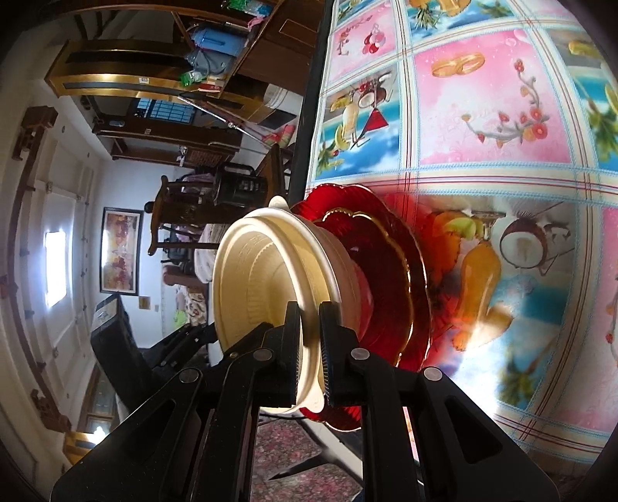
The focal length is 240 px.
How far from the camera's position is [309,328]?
4.30 inches

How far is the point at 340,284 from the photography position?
123 millimetres

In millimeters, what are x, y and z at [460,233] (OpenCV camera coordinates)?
(103, -12, 135)

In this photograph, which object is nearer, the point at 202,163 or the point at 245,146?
the point at 245,146

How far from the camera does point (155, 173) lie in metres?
3.90

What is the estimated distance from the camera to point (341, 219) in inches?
7.68

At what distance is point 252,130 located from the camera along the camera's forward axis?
2075 mm

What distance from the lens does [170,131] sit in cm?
283.9

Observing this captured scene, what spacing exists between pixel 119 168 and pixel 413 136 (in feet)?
17.49

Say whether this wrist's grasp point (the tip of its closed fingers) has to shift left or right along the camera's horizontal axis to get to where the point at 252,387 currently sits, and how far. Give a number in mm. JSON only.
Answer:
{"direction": "left", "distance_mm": 17}

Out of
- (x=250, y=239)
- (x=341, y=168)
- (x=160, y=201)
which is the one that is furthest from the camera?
(x=160, y=201)

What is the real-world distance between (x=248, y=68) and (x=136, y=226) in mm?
4045

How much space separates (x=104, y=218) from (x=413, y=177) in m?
5.32

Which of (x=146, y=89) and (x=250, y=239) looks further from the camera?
(x=146, y=89)

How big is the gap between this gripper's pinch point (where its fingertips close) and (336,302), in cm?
2.2

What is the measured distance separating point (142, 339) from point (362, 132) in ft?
17.79

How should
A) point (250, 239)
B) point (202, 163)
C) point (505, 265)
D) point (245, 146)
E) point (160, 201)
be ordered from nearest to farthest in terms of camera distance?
1. point (505, 265)
2. point (250, 239)
3. point (160, 201)
4. point (245, 146)
5. point (202, 163)

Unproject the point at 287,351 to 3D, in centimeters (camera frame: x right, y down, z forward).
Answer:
(-0.7, 3.6, 8.0)

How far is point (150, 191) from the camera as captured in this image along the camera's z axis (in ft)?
12.77

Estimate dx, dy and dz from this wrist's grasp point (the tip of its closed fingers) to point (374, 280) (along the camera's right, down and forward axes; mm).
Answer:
(50, -16, 42)

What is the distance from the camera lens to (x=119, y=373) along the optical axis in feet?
0.33

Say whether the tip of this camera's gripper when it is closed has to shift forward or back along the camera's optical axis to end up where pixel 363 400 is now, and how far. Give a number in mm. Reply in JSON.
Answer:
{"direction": "back", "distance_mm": 68}

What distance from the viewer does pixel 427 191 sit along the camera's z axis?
0.16 m

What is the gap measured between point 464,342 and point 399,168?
0.14 meters

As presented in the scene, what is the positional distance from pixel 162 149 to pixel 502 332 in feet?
16.83

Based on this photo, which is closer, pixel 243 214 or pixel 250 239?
pixel 250 239

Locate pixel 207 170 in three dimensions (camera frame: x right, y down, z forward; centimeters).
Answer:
(-175.5, -144.8, 380.2)
